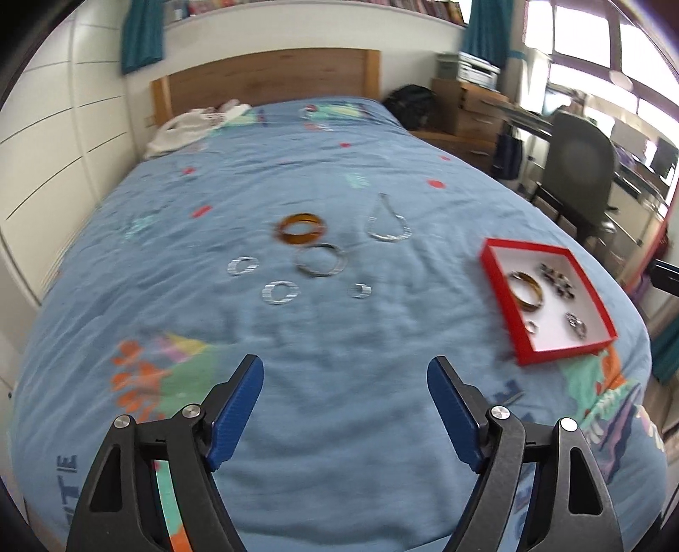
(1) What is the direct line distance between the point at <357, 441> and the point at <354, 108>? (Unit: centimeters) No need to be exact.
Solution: 150
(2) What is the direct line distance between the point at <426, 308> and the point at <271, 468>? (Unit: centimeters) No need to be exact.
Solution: 24
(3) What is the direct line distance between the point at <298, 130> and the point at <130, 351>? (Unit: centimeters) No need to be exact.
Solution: 106
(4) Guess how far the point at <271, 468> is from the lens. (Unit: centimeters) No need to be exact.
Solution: 18
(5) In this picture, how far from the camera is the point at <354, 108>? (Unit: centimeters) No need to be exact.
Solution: 119
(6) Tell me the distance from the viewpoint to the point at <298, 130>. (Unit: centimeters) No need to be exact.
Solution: 97
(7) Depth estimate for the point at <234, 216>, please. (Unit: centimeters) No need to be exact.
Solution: 45
